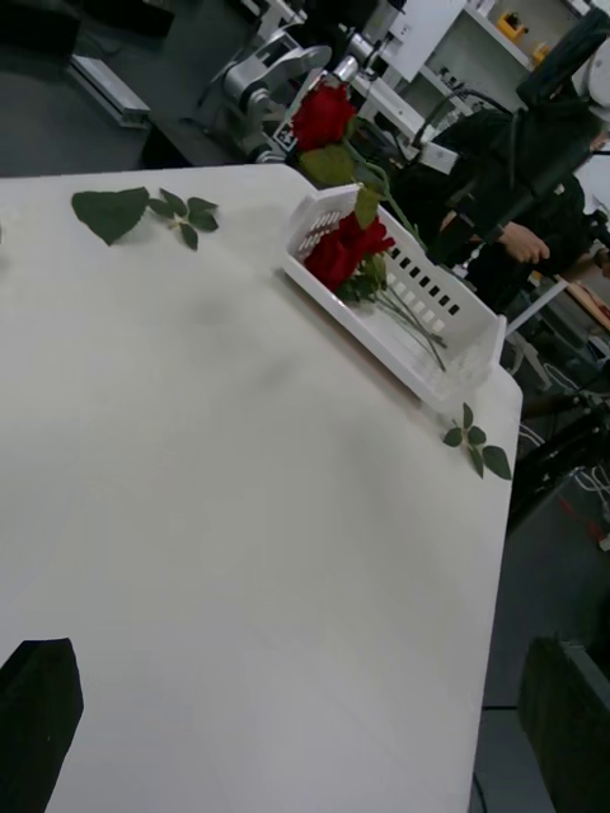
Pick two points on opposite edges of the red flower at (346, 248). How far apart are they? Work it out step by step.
Real size ~ 6.4 cm
Endpoints: (333, 231), (359, 264)
Size in the image = sqrt((359 - 333)**2 + (264 - 231)**2) = 42 px
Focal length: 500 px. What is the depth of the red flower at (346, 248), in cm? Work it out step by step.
Depth = focal length * real size / size in the image = 500 * 6.4 / 42 = 76.2 cm
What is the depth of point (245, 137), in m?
2.207
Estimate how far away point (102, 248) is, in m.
0.555
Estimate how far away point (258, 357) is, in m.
0.599
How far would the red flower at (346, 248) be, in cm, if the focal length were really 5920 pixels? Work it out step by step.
Depth = focal length * real size / size in the image = 5920 * 6.4 / 42 = 902.1 cm
